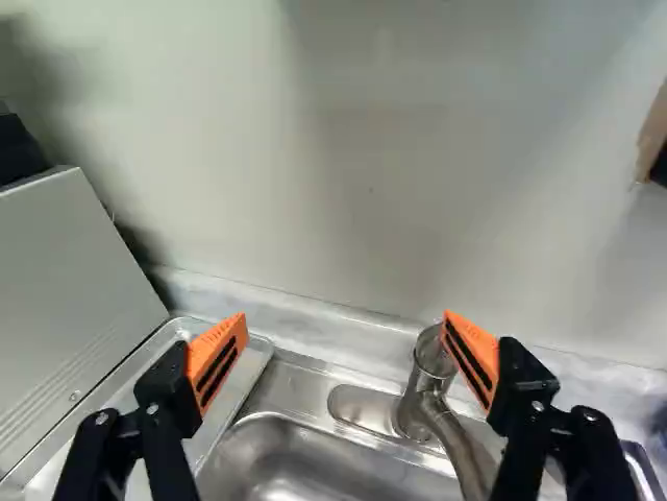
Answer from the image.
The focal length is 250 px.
**How far does point x=71, y=34 lie from the point of view of this shot? Use a full sentence.**
The z-distance from the camera to point x=71, y=34 is 11.0 in.

**How far does point x=96, y=450 lie from the point of view of this shot? Use a full sentence.**
The z-distance from the camera to point x=96, y=450 is 3.5 in.

**How far does point x=330, y=428 lie from the point of view of this shot? Use a full sentence.**
The z-distance from the camera to point x=330, y=428 is 14.2 in.

**How far does point x=269, y=164 lie from the point of view of this shot? Use a full sentence.**
The z-distance from the camera to point x=269, y=164 is 12.2 in.

**How far does point x=568, y=67 lie from the point of view of this shot? Use a full sentence.**
The z-distance from the camera to point x=568, y=67 is 7.3 in.

**How far does point x=317, y=473 lie from the point of view of this shot? Use a full sentence.**
The z-distance from the camera to point x=317, y=473 is 16.4 in.

**How far would I have to move to get from point x=269, y=164 to point x=317, y=473 in a straight line? Use a full sentence.**
The real-world distance between point x=269, y=164 and point x=317, y=473 is approximately 19.4 in.

